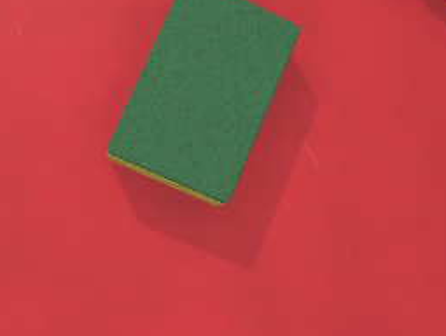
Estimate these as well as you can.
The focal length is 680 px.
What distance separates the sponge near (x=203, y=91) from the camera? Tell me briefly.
About 37 centimeters.
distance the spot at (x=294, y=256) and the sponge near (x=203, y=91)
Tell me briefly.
11 centimeters or so.
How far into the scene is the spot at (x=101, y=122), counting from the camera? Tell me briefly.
Around 40 centimeters.
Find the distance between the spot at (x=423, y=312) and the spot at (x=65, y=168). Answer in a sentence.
It comes to 23 centimeters.
